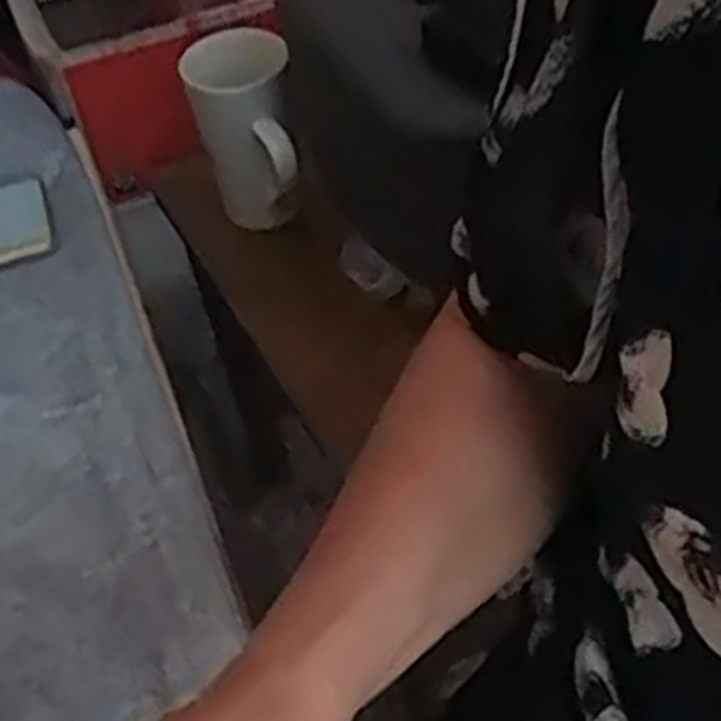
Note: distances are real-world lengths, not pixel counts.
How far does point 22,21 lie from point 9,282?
1.050m

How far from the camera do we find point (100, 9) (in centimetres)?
168.9

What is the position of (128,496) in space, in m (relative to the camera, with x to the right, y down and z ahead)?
(-0.113, 0.066, 0.530)

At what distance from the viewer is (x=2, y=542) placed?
517mm

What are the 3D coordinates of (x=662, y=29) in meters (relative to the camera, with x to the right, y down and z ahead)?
(0.076, -0.083, 0.283)

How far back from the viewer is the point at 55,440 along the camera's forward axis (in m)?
0.558

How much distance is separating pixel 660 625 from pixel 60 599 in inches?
10.45

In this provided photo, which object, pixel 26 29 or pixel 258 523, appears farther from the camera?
pixel 26 29

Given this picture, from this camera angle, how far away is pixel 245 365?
1.272 meters

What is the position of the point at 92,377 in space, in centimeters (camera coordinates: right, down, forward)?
(-14.5, 0.9, 59.2)

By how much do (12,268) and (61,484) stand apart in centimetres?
18.1

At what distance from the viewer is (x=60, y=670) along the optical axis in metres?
0.467

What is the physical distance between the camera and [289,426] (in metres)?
1.312

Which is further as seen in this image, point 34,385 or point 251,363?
point 251,363

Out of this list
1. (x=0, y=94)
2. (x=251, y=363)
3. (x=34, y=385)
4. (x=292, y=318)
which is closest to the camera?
(x=34, y=385)

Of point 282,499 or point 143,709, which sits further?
point 282,499

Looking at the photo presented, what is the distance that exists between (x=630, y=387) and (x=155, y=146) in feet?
4.063

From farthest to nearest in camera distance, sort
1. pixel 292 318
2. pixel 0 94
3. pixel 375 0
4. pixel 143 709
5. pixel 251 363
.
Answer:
1. pixel 251 363
2. pixel 292 318
3. pixel 375 0
4. pixel 0 94
5. pixel 143 709

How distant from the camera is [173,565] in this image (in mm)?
497

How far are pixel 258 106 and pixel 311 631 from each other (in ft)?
2.036

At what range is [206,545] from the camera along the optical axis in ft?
1.646

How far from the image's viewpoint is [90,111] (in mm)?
1398

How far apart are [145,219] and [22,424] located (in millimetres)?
775
